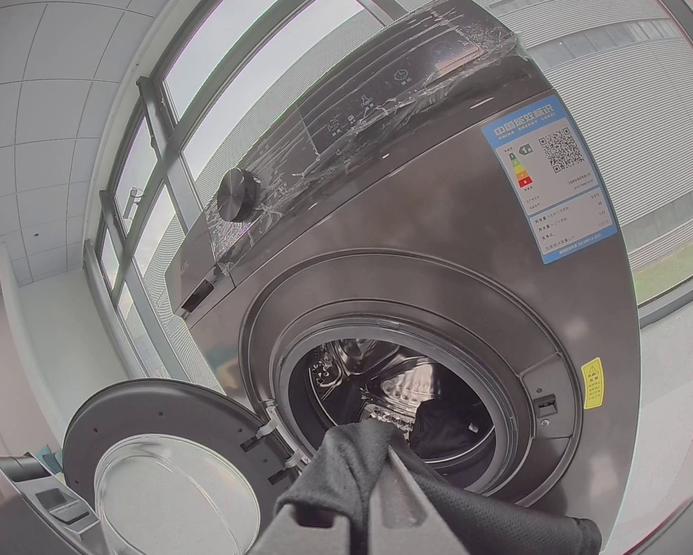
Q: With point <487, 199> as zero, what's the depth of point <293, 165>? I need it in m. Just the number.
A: 0.06
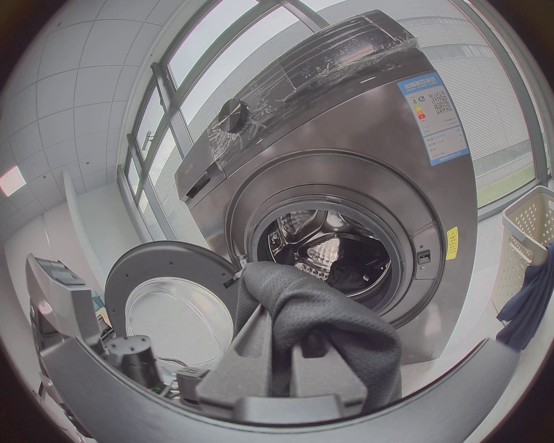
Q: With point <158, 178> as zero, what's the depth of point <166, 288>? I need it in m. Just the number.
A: -1.62
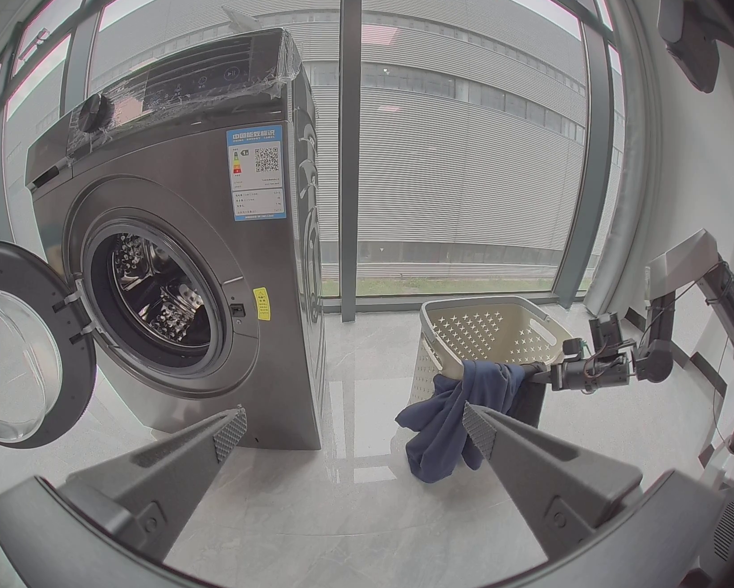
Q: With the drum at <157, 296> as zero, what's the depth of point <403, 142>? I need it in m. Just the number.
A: 0.35
